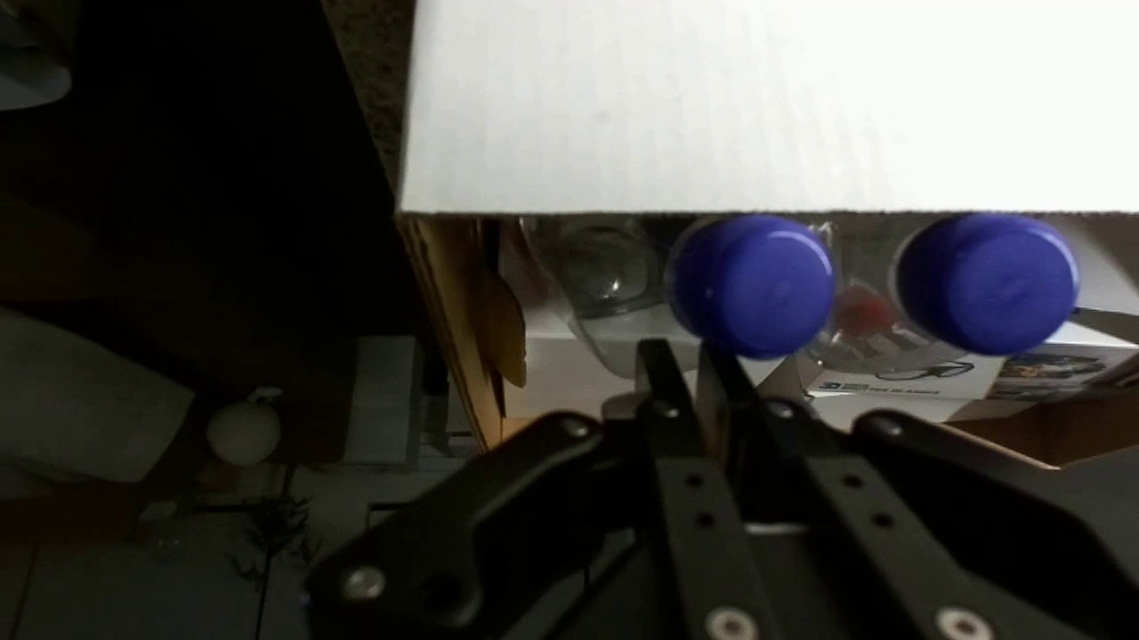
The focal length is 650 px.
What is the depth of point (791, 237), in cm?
14.0
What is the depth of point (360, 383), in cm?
316.2
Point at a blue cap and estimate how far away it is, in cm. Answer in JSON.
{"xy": [986, 268], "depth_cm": 14.2}
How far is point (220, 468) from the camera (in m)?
3.05
